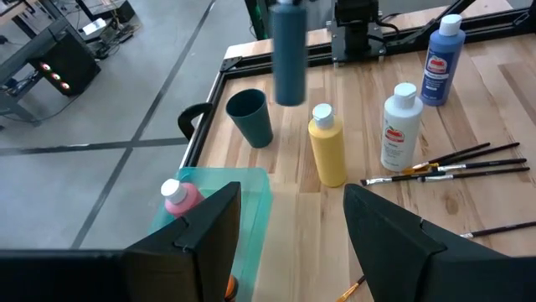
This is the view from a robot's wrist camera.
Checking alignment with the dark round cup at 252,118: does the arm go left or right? For the dark round cup at 252,118, it's left.
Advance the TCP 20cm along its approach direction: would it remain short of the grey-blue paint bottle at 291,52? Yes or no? yes
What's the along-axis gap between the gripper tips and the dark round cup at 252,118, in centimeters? 40.1cm.
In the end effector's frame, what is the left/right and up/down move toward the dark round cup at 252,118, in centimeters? The gripper should go 4.4cm left and 5.7cm down.
